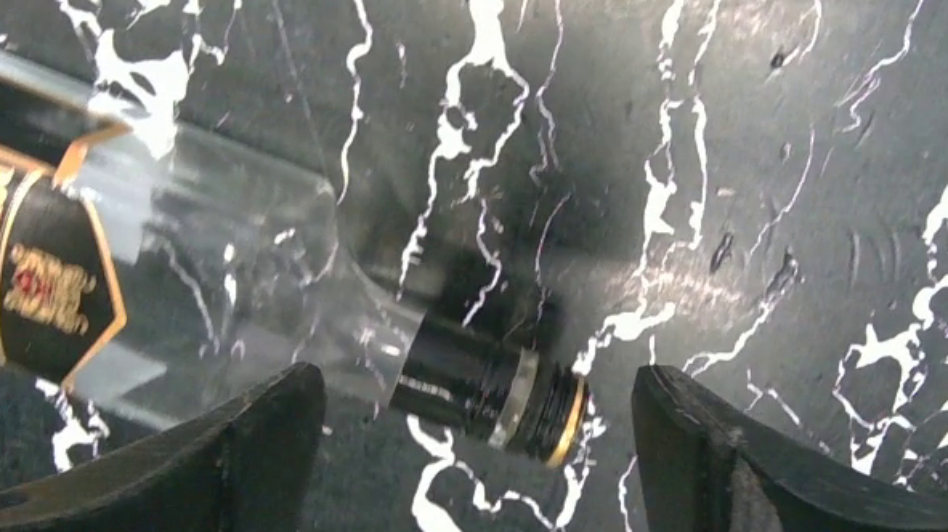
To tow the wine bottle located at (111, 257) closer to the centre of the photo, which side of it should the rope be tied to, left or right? Right
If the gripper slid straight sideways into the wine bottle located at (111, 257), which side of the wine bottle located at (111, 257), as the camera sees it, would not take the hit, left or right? Left
